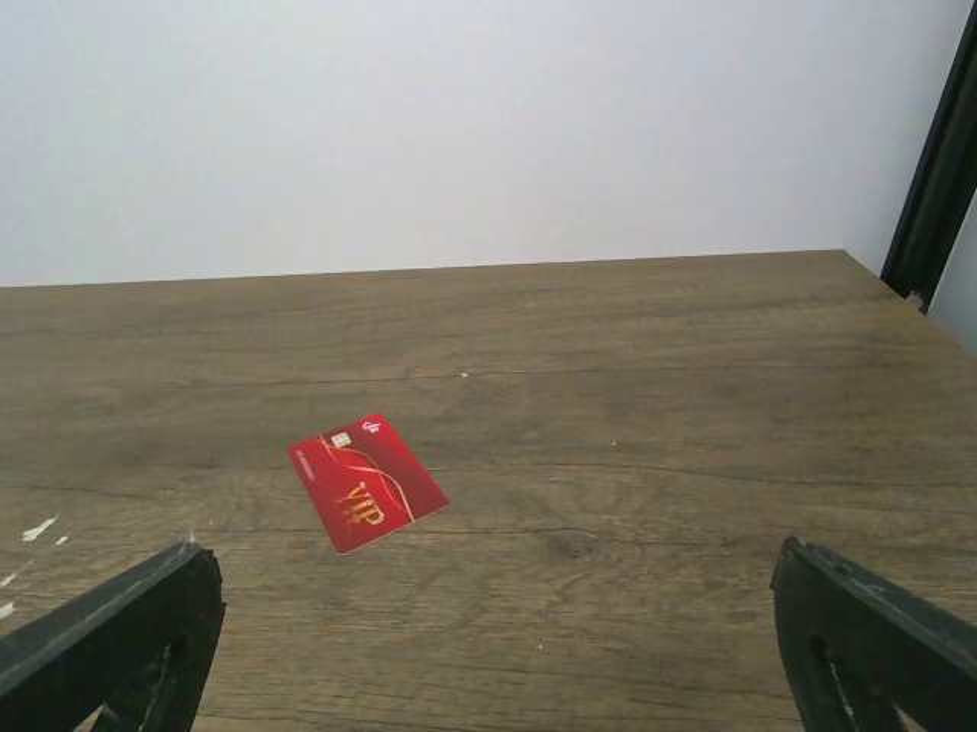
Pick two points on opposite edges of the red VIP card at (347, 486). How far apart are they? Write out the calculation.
Physical span: about 5.3 cm
Endpoints: (313, 504), (412, 454)
Span in pixels = sqrt((412 - 313)^2 + (504 - 454)^2) = 111 px
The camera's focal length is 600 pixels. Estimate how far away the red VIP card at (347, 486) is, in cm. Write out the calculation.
Distance from the camera = focal length * physical span / span in pixels = 600 * 5.3 / 111 = 28.6 cm
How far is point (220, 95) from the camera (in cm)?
44.0
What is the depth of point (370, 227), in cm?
49.4
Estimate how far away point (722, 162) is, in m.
0.457
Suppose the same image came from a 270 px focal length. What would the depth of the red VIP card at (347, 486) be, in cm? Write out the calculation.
Distance from the camera = focal length * physical span / span in pixels = 270 * 5.3 / 111 = 12.9 cm
